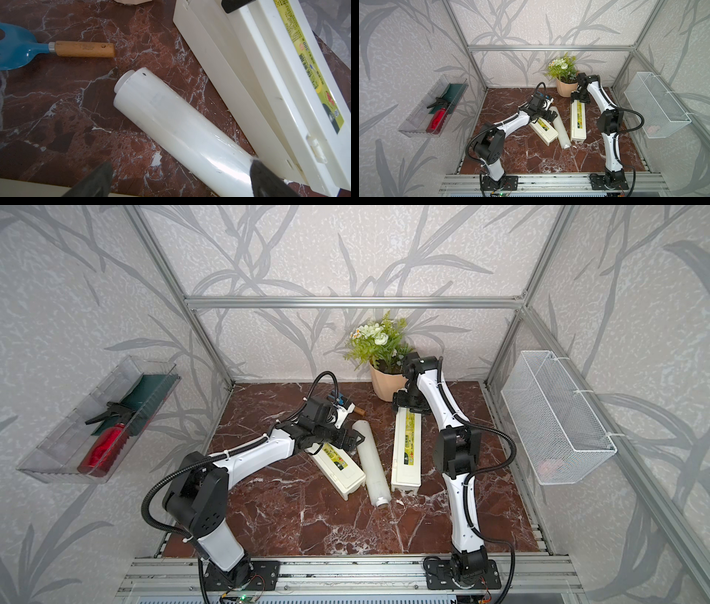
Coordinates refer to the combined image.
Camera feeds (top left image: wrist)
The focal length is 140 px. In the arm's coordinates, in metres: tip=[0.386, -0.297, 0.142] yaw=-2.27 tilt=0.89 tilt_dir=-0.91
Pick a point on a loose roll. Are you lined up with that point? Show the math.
Loose roll: at (176, 125)
Going straight down, the gripper lands at: (160, 159)
Gap right in the image ≈ 0.013 m
Gap up in the image ≈ 0.038 m
Image right, in the arm's axes = (cos(yaw), sin(yaw)) = (cos(-2.27), sin(-2.27)) = (-0.644, -0.765)
Image up, in the arm's axes = (-sin(yaw), cos(yaw)) = (0.765, -0.644)
Move = gap right · image right + gap up · image up = 0.013 · (-0.644, -0.765) + 0.038 · (0.765, -0.644) = (0.021, -0.034) m
Goal = tip + move = (0.386, -0.297) + (0.021, -0.034) = (0.407, -0.331) m
Distance to move = √(0.021² + (-0.034)²) = 0.040 m
Lined up (within 0.02 m)? 0.040 ≥ 0.02, so no
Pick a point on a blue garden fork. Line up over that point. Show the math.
Blue garden fork: at (26, 48)
Going straight down, the gripper lands at: (160, 159)
Gap right in the image ≈ -0.198 m
Gap up in the image ≈ 0.137 m
Image right, in the arm's axes = (cos(yaw), sin(yaw)) = (cos(-2.27), sin(-2.27)) = (-0.644, -0.765)
Image up, in the arm's axes = (-sin(yaw), cos(yaw)) = (0.765, -0.644)
Move = gap right · image right + gap up · image up = -0.198 · (-0.644, -0.765) + 0.137 · (0.765, -0.644) = (0.232, 0.063) m
Goal = tip + move = (0.386, -0.297) + (0.232, 0.063) = (0.618, -0.234) m
Distance to move = √(0.232² + 0.063²) = 0.240 m
Lined up to begin with (within 0.02 m)? 0.240 ≥ 0.02, so no
